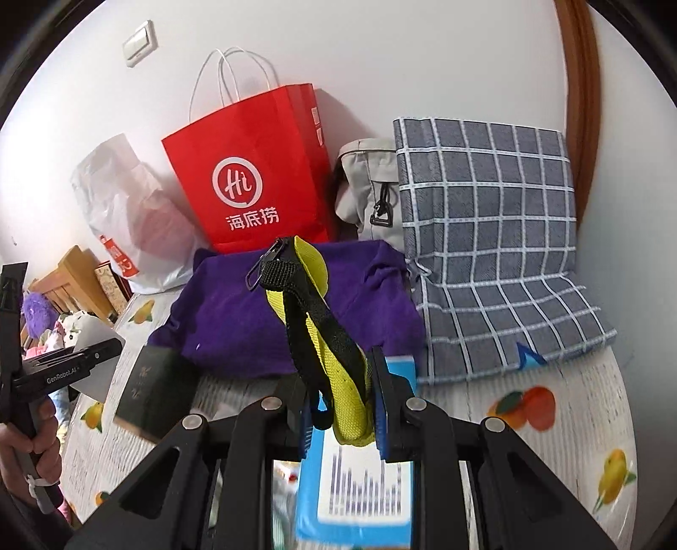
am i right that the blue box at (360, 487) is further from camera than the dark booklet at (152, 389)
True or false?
false

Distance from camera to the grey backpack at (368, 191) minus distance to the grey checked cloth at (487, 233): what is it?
The grey backpack at (368, 191) is 7.4 centimeters farther back.

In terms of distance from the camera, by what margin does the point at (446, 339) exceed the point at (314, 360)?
Close to 16.1 centimeters.

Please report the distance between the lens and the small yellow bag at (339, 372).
Around 8.7 centimeters.

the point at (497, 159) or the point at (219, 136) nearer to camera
The point at (497, 159) is closer to the camera.

